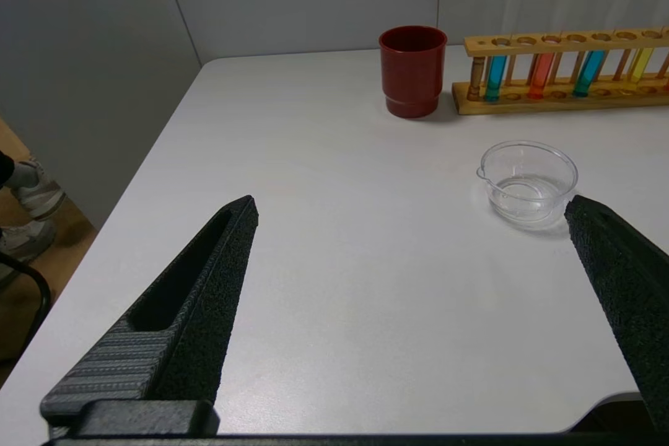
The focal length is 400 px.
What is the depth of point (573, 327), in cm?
29.8
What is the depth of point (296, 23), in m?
0.648
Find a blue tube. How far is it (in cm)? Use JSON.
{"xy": [596, 56], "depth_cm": 47.0}
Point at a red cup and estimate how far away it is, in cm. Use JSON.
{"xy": [417, 90], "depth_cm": 48.7}
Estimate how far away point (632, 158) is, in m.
0.440
